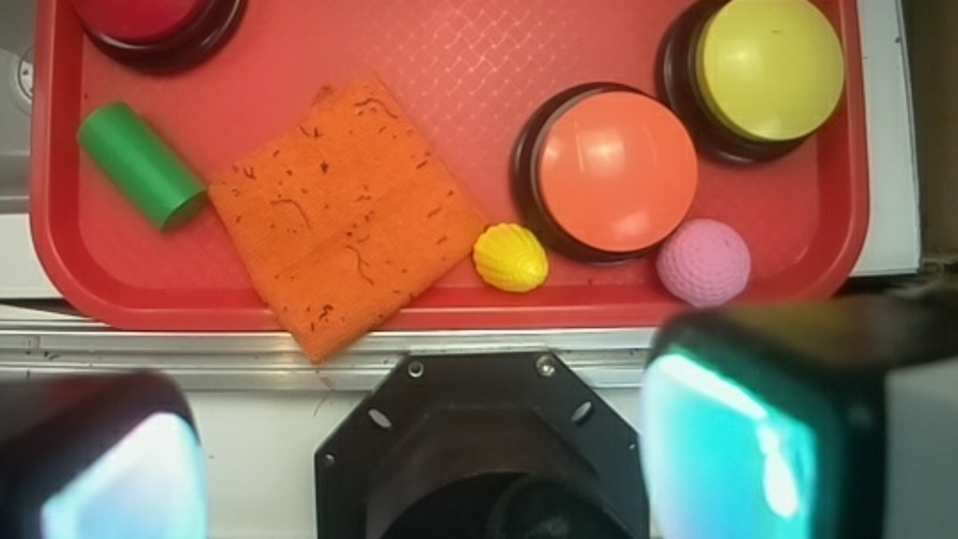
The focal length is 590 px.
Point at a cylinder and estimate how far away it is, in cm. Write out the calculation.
Location: (141, 165)
Edges: (92, 112), (189, 217)
Span in pixels = sqrt((189 - 92)**2 + (217 - 112)**2) = 143 px
True span ~ 6.4 cm
Depth = focal length * true span / span in pixels = 590 * 6.4 / 143 = 26.4 cm
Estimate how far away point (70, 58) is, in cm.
28.4
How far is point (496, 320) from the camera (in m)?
0.277
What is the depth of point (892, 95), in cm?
29.6
